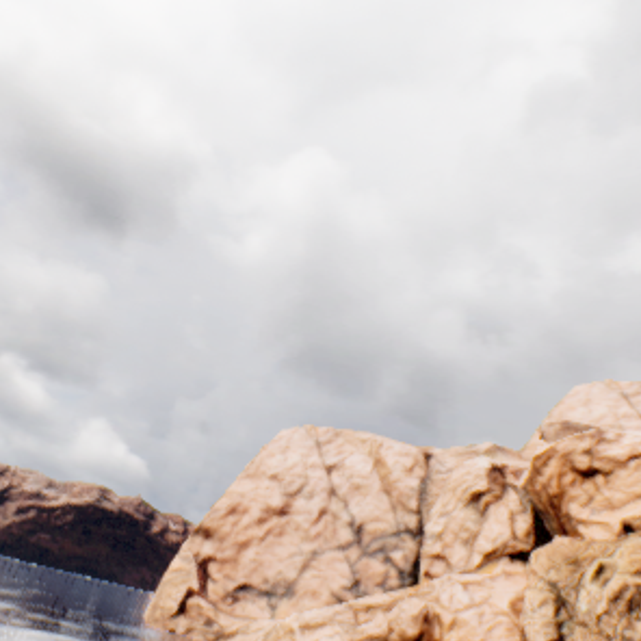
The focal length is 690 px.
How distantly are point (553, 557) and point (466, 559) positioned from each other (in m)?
16.3

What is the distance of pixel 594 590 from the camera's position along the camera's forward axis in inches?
1883

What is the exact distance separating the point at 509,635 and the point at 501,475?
19.7m

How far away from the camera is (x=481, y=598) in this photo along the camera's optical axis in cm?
6162

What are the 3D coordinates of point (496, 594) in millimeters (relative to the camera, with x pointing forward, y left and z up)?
(62538, -13490, -22101)

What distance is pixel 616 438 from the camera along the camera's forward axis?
225ft

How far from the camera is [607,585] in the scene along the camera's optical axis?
154 ft

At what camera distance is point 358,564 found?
83926 mm

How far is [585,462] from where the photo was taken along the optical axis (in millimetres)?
67897

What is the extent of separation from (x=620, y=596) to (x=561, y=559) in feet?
26.3

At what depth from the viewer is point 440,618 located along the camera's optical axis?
59.9 m

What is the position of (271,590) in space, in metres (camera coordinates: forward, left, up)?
(82.94, 6.69, -30.52)

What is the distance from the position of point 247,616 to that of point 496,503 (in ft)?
101

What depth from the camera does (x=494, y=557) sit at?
67425mm

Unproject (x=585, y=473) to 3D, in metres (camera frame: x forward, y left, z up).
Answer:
(67.61, -22.40, -13.05)

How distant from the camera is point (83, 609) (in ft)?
235
